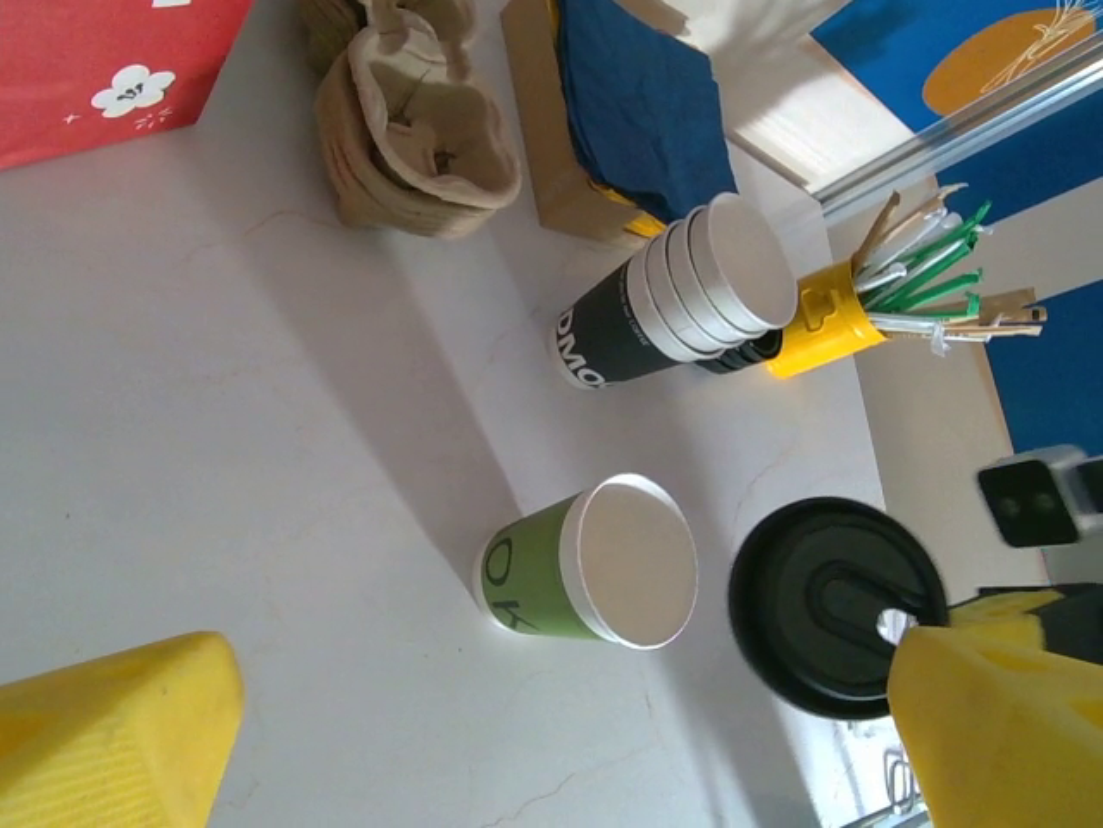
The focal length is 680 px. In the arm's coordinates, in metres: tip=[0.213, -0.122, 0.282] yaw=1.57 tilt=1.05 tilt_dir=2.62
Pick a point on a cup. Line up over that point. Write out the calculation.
Cup: at (598, 564)
Going straight down, the gripper lands at: (146, 689)
Error right in the picture: about 0.174 m
Error up in the picture: about 0.059 m
Picture right, in the arm's axes = (cos(yaw), sin(yaw)) = (cos(1.57), sin(1.57)) = (0.001, 1.000)
Picture up, in the arm's axes = (-sin(yaw), cos(yaw)) = (-1.000, 0.001)
Move = error right * picture right + error up * picture up = 0.174 * (0.001, 1.000) + 0.059 * (-1.000, 0.001) = (-0.059, 0.174) m
Target = tip + move = (0.213, -0.122) + (-0.059, 0.174) = (0.154, 0.052) m
Length of the move = sqrt((-0.059)^2 + 0.174^2) = 0.184 m
Lined up before the move (within 0.02 m)? 0.184 >= 0.02, so no
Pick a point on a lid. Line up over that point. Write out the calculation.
Lid: at (817, 573)
Going straight down, the gripper lands at: (146, 689)
Error right in the picture: about 0.183 m
Error up in the picture: about 0.041 m
Picture right, in the arm's axes = (cos(yaw), sin(yaw)) = (cos(1.57), sin(1.57)) = (0.001, 1.000)
Picture up, in the arm's axes = (-sin(yaw), cos(yaw)) = (-1.000, 0.001)
Move = error right * picture right + error up * picture up = 0.183 * (0.001, 1.000) + 0.041 * (-1.000, 0.001) = (-0.041, 0.183) m
Target = tip + move = (0.213, -0.122) + (-0.041, 0.183) = (0.172, 0.061) m
Length of the move = sqrt((-0.041)^2 + 0.183^2) = 0.188 m
Lined up before the move (within 0.02 m)? 0.188 >= 0.02, so no
